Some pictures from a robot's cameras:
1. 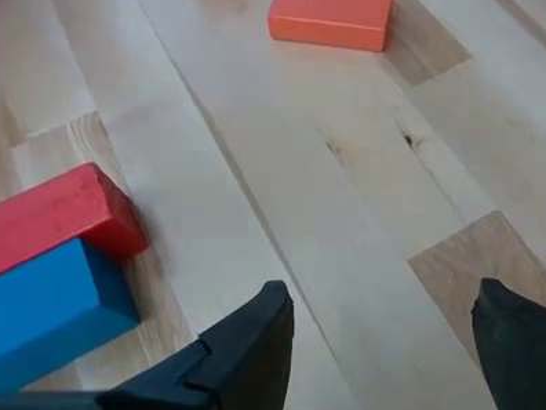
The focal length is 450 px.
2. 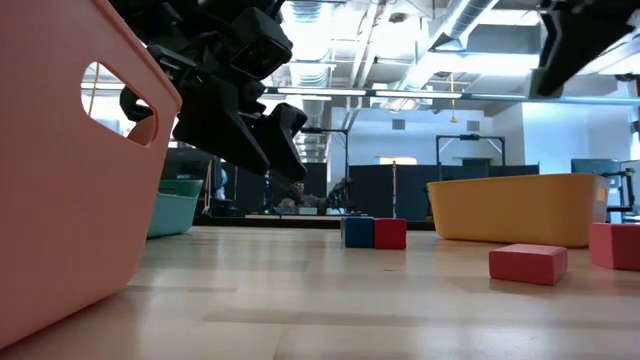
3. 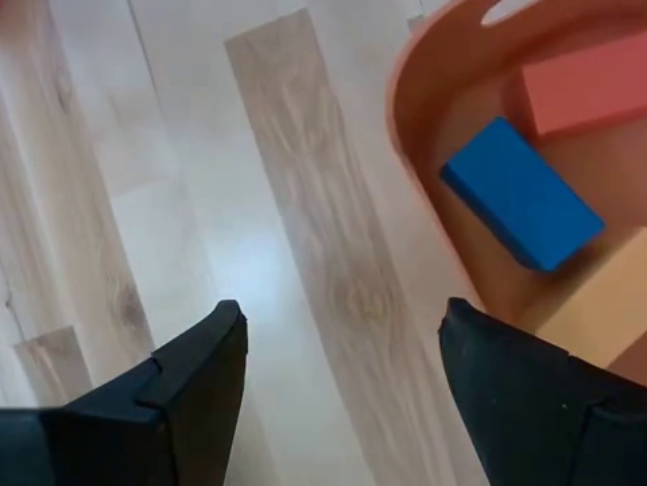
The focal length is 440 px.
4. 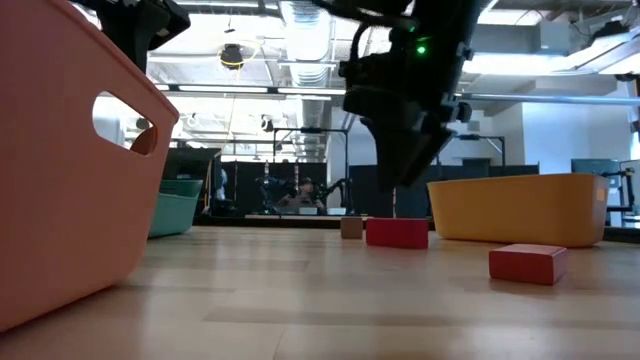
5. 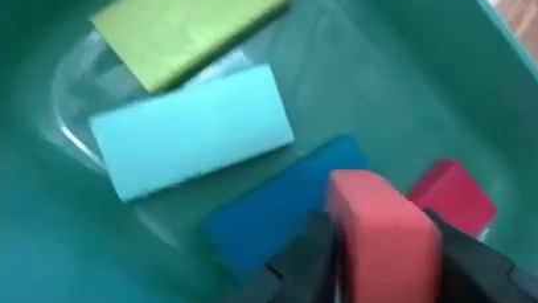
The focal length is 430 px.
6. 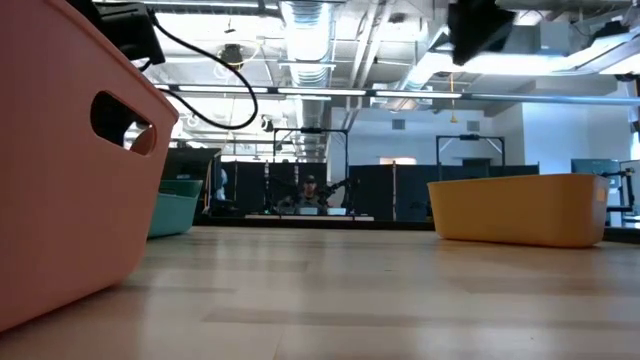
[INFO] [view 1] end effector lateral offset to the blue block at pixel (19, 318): Left: 12cm
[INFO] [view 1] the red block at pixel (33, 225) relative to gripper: Left: 12cm / up: 0cm / forward: 5cm
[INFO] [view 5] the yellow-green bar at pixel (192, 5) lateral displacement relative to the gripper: Left: 6cm
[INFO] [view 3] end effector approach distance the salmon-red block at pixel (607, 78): 9cm
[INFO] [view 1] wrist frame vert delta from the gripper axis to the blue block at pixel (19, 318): Down: 2cm
